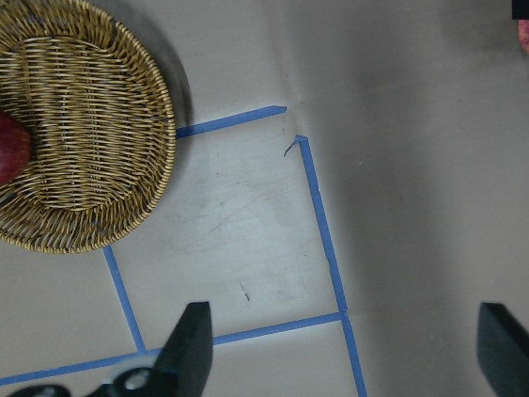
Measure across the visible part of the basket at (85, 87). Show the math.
Actual span ≈ 23.3 cm
Edge pixels: (85, 2), (85, 250)
Apparent span = 250 - 2 = 248 px
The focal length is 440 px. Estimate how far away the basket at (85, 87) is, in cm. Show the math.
Depth = focal length * actual span / apparent span = 440 * 23.3 / 248 = 41.3 cm
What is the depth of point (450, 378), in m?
0.50
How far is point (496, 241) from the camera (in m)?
0.46
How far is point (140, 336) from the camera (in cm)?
49.7
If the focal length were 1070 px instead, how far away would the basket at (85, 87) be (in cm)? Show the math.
Depth = focal length * actual span / apparent span = 1070 * 23.3 / 248 = 100.5 cm
